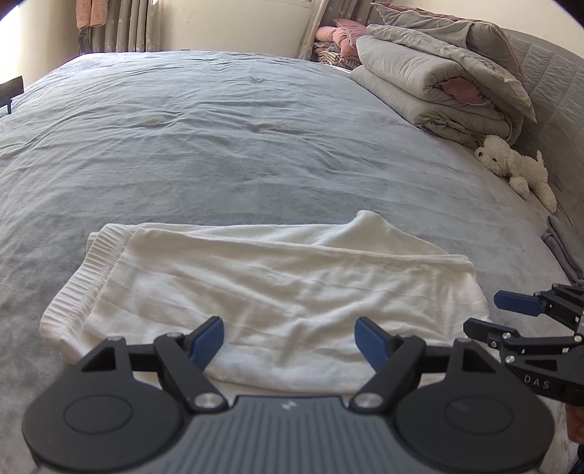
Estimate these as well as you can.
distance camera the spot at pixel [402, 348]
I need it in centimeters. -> I'd say 9 centimeters.
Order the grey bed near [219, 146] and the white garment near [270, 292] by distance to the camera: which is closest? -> The white garment is the nearer one.
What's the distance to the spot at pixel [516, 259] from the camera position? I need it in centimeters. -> The spot at pixel [516, 259] sits about 33 centimeters away.
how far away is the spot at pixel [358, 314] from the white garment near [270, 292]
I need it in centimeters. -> About 7 centimeters.
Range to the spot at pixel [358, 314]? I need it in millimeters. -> Approximately 195 millimeters.
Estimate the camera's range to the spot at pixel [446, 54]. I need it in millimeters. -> About 544 millimeters.
